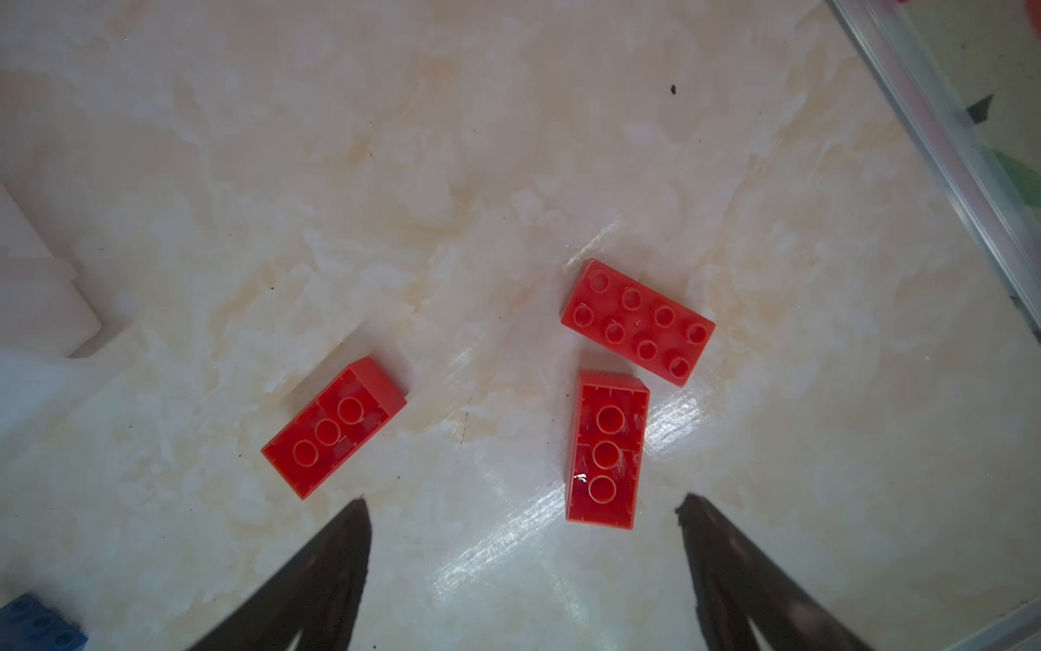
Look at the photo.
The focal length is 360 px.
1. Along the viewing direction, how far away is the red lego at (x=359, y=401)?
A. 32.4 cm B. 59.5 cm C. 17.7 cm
C.
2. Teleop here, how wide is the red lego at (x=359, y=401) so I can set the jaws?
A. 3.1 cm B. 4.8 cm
A.
